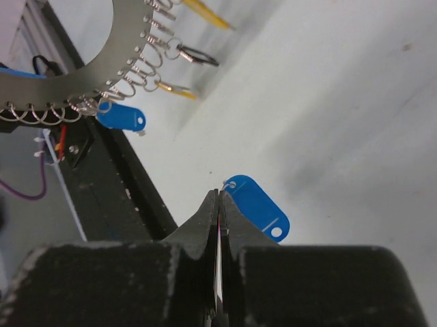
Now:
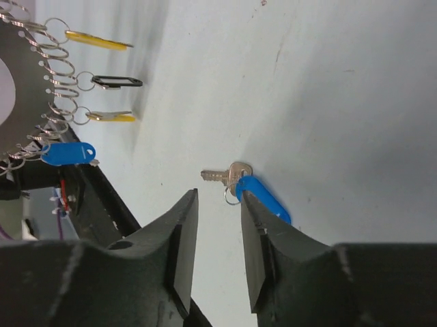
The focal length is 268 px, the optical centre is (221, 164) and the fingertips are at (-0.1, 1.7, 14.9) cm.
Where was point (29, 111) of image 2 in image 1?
[109, 63]
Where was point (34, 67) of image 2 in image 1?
[137, 19]
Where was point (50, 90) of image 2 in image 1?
[138, 49]
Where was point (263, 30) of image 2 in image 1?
[398, 73]
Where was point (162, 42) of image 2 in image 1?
[260, 33]
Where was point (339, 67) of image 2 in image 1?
out of view
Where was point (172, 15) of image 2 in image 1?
[283, 9]
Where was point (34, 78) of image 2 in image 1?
[131, 32]
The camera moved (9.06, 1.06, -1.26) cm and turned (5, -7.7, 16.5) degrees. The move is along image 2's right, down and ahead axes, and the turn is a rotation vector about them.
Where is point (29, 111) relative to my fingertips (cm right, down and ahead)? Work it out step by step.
In image 1: (109, 63)
Lens distortion: small
Corrected for the turn = (109, 63) rotated by (-5, 7.7, -16.5) degrees = (132, 121)
Parallax in x = 132 - 29 = 103 px
Pixels from centre = 132 - 221 = -89 px
Depth = (focal length * move right - pixels from centre * move ahead) / parallax = (268 * 9.06 - (-89) * (-1.26)) / 103 = (2428.08 - 112.14) / 103 = 2315.94 / 103 = 22.5 cm
Right of the camera ≈ -16.4 cm
Down from the camera ≈ -4.6 cm
Offset = (right, down, depth) - fingertips = (-16.4, -4.6, 22.5) - (-0.1, 1.7, 14.9) = (-16.3, -6.3, 7.6) cm
Would the fingertips close on that exact spot? no
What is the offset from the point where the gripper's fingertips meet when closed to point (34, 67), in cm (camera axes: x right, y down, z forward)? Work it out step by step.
In image 1: (137, 19)
Lens distortion: small
Corrected for the turn = (137, 19) rotated by (-5, 7.7, -16.5) degrees = (146, 75)
Parallax in x = 146 - 34 = 112 px
Pixels from centre = 146 - 221 = -75 px
Depth = (focal length * move right - pixels from centre * move ahead) / parallax = (268 * 9.06 - (-75) * (-1.26)) / 112 = (2428.08 - 94.5) / 112 = 2333.58 / 112 = 20.8 cm
Right of the camera ≈ -14.7 cm
Down from the camera ≈ -7.8 cm
Offset = (right, down, depth) - fingertips = (-14.7, -7.8, 20.8) - (-0.1, 1.7, 14.9) = (-14.6, -9.5, 5.9) cm
Would the fingertips close on that exact spot? no
